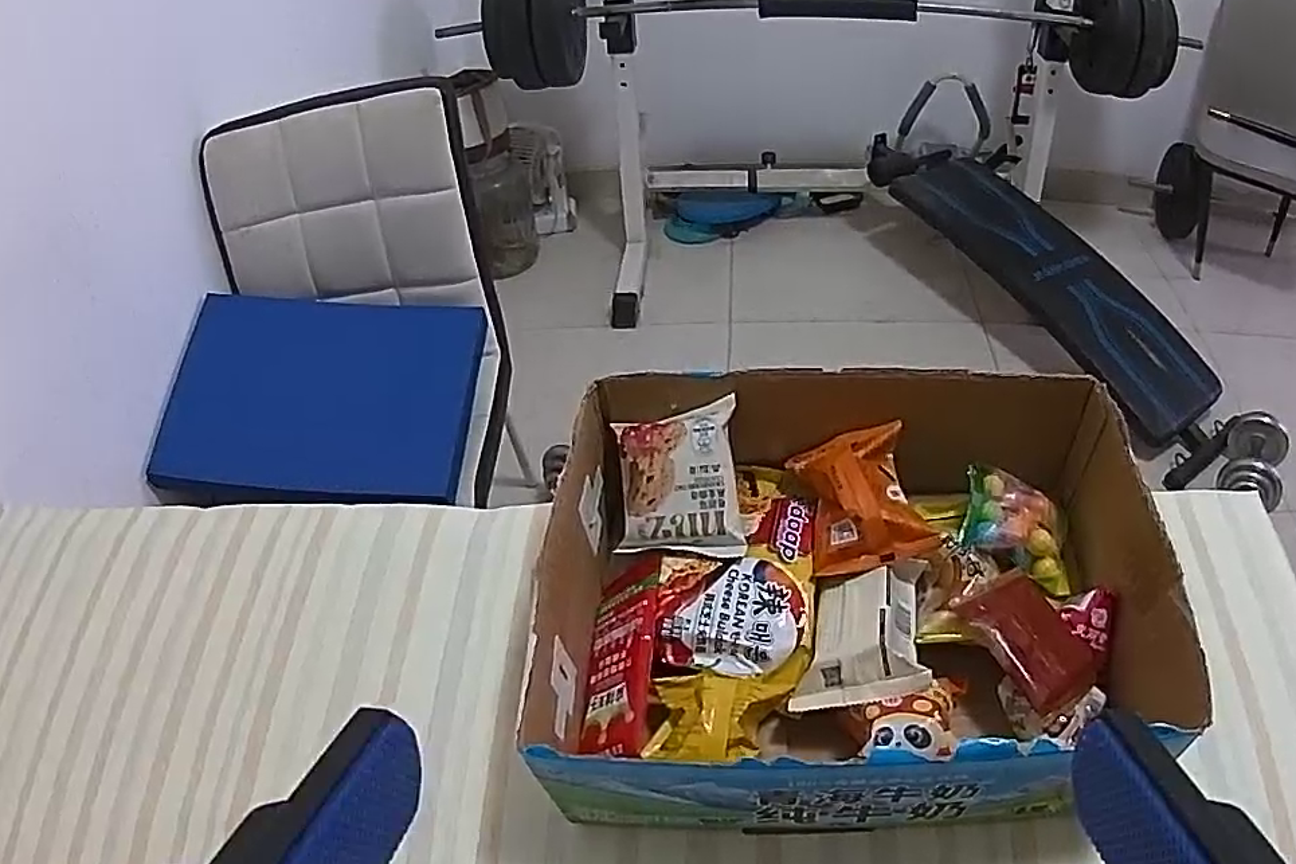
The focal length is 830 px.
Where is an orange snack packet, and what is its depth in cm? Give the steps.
Pixel: (866, 517)
Edge pixels: (842, 435), (880, 564)
Apparent size = √((880 − 842)² + (564 − 435)²) = 134 px
Actual size ≈ 8.1 cm
Depth = focal length × actual size / apparent size = 830 × 8.1 / 134 = 50.2 cm
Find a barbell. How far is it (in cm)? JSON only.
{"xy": [1120, 27], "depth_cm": 137.8}
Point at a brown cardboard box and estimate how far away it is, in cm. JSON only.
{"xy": [1053, 433], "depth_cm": 52.5}
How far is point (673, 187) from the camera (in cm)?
203.0
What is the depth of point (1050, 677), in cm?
42.0
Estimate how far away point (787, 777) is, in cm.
34.6
